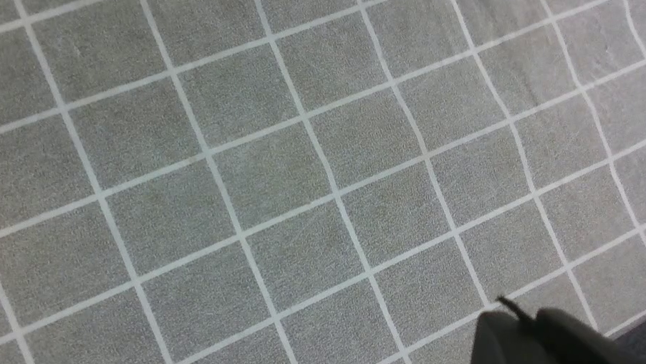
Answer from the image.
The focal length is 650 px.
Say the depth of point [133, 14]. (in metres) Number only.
0.280
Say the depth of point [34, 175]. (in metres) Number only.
0.256
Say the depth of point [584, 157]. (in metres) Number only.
0.349
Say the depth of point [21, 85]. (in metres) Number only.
0.260
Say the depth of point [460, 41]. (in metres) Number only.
0.336
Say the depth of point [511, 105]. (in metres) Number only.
0.339
